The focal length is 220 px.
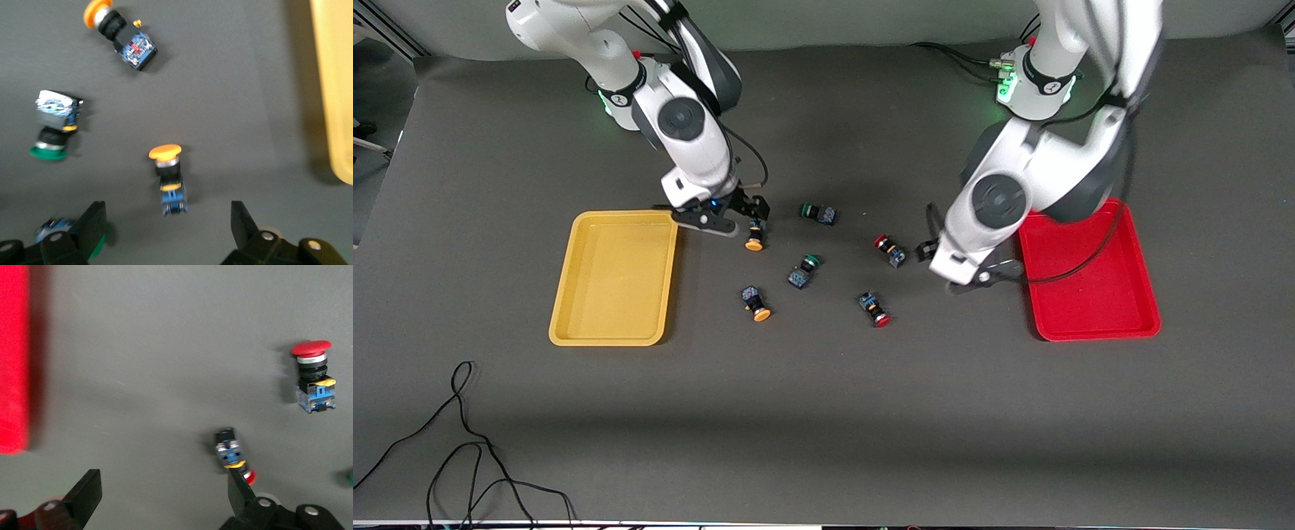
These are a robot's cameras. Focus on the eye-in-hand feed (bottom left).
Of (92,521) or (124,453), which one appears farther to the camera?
(92,521)

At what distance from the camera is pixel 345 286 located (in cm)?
23.5

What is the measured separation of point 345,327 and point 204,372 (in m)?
0.170

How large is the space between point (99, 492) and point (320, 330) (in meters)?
0.285

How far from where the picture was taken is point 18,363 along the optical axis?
0.309m

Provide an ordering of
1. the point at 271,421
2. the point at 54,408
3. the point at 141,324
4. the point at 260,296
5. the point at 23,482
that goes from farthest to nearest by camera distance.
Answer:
the point at 23,482, the point at 54,408, the point at 271,421, the point at 141,324, the point at 260,296

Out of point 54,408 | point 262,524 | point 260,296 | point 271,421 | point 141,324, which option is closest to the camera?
point 262,524

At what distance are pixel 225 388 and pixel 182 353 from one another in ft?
0.238

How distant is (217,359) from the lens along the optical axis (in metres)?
0.277

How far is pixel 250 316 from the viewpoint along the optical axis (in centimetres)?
25.6

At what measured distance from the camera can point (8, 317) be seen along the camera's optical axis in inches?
11.28

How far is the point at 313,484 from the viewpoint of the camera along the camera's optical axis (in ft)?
1.054

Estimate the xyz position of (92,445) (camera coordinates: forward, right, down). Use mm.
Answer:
(345, -135, 77)

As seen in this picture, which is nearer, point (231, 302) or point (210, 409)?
point (231, 302)

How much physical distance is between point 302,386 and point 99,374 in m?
0.261

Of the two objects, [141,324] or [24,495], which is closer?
[141,324]

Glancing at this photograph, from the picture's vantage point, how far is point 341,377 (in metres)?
0.266

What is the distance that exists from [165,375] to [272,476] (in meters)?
0.222

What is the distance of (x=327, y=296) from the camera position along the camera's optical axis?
0.240m

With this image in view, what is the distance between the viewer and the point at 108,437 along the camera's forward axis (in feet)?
1.101

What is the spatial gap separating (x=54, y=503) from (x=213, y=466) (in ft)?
0.844

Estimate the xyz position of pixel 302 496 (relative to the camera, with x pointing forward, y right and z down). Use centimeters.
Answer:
(33.0, 19.6, 15.4)

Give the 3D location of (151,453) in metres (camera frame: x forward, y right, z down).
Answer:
(0.336, -0.038, 0.087)
